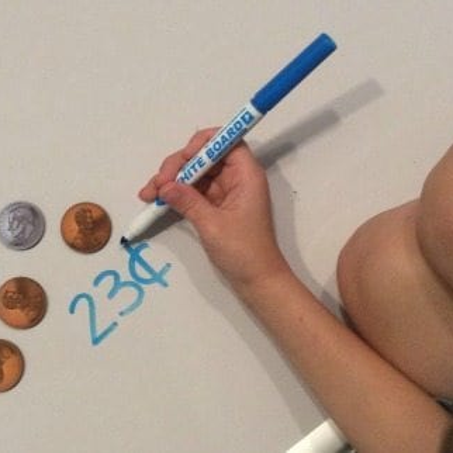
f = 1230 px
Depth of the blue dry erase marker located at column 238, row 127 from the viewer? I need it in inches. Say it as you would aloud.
twenty-two inches
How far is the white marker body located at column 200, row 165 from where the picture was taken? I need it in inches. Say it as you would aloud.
twenty-two inches
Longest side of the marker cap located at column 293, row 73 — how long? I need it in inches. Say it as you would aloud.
two inches
